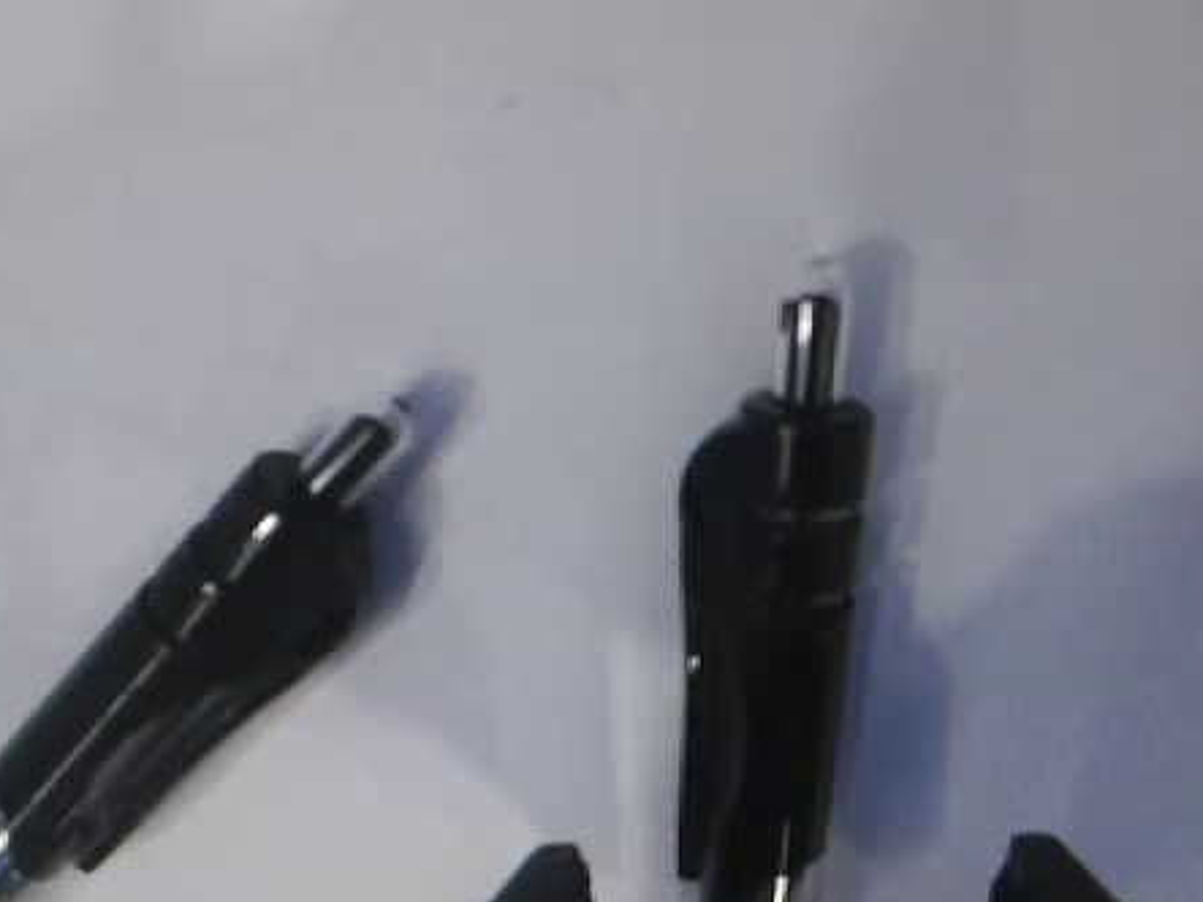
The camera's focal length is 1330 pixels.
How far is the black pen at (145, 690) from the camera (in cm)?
12.0
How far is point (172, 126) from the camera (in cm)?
11.2
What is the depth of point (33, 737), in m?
0.125
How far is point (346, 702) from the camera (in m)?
0.130
